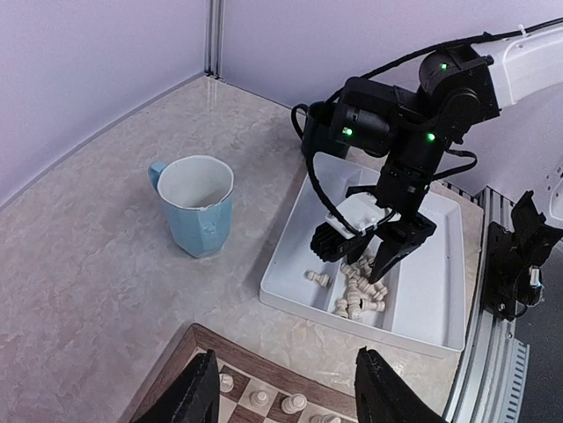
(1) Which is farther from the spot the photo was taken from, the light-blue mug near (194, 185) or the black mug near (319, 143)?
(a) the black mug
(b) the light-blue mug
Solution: (a)
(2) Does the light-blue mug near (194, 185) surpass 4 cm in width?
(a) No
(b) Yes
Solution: (b)
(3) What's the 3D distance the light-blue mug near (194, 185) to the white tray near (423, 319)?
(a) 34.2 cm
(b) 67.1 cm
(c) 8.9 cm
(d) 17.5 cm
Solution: (a)
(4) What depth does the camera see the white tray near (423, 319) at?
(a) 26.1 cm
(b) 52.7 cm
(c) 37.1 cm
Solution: (c)
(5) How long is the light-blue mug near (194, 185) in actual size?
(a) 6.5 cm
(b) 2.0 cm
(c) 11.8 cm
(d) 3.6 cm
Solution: (c)
